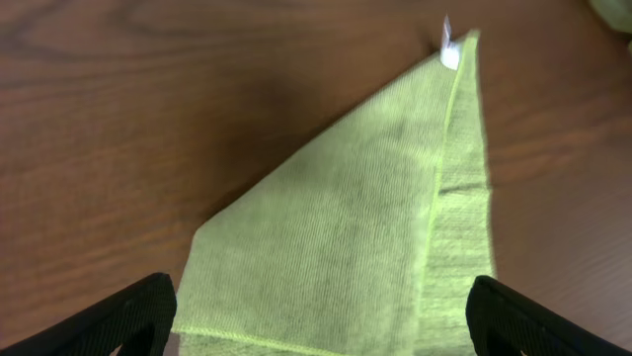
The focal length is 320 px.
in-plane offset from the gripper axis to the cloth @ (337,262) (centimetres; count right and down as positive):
(1.4, 8.5)
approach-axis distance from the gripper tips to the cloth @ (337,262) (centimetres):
11.2
